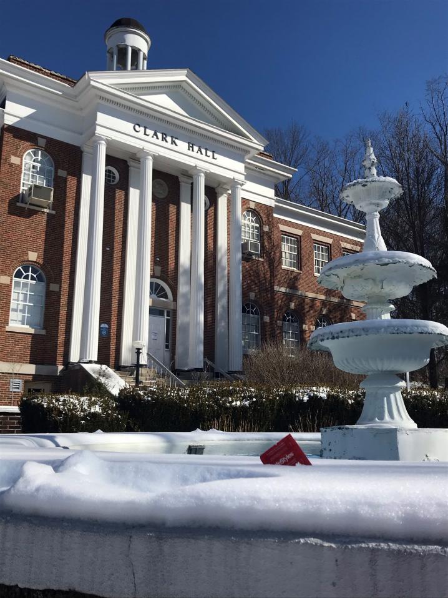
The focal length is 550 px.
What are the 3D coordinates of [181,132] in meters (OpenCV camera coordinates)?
(-1.64, -6.47, 21.58)

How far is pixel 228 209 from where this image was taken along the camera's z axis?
24.1 metres

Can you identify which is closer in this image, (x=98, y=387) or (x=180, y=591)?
(x=180, y=591)

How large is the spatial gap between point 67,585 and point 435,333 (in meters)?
5.16

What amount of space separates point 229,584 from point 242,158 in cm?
2289

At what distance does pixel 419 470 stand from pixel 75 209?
1908 cm

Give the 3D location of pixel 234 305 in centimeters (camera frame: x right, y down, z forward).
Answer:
(41, 28, 2223)

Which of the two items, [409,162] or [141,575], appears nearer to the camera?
[141,575]

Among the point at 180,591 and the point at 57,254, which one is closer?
the point at 180,591

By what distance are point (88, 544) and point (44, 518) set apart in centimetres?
18

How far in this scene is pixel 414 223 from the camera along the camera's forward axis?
23516 millimetres

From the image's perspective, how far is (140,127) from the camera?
20406 mm

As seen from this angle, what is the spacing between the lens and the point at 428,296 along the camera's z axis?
2247 centimetres

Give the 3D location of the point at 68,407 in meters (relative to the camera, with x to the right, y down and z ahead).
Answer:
(-2.97, 2.06, 10.58)

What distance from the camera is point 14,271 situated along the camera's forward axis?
18.3 m

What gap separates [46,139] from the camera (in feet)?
63.9

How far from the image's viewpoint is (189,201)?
22.6 metres

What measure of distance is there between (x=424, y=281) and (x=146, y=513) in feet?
20.8

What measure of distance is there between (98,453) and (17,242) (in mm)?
16770

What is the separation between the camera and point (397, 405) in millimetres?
6617

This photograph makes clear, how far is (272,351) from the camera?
1903 centimetres

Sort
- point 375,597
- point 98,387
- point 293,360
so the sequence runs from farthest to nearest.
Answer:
point 293,360 > point 98,387 > point 375,597

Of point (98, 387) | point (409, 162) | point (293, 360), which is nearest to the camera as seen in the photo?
point (98, 387)
